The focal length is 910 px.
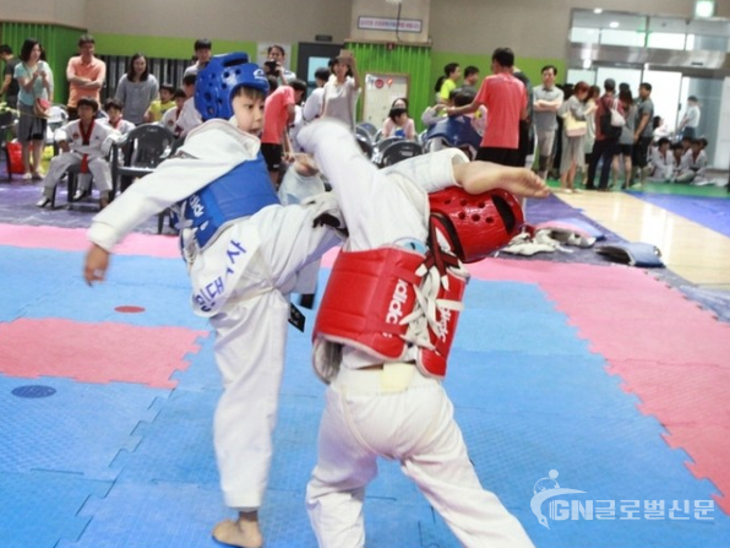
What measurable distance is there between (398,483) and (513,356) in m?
1.88

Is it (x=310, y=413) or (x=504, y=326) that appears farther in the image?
(x=504, y=326)

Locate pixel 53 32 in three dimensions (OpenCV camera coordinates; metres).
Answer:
(-5.79, -4.48, 16.91)

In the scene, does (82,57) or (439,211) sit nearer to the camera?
(439,211)

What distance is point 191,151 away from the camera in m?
2.85

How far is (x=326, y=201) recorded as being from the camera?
264 centimetres

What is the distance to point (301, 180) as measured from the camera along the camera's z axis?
115 inches

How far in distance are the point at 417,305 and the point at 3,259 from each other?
535cm

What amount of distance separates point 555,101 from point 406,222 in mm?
12630

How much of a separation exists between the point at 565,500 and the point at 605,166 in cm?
1261

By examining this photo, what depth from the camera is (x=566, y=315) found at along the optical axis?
6.19m

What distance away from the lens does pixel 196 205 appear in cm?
286

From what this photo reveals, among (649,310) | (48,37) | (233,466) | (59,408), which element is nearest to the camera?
(233,466)

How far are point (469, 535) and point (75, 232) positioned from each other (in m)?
6.70

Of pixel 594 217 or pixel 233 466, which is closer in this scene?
pixel 233 466

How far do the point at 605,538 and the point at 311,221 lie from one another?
4.99ft

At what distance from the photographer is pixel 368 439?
7.43 feet

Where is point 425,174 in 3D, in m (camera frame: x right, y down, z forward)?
(0.16, -0.26, 2.43)

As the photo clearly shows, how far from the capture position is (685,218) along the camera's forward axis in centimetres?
1207

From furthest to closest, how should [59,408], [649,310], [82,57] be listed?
[82,57]
[649,310]
[59,408]

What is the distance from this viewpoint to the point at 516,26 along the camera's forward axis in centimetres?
1861

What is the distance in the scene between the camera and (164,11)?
18.3 metres

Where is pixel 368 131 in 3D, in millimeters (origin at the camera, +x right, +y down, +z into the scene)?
(44, -2059, 13203)
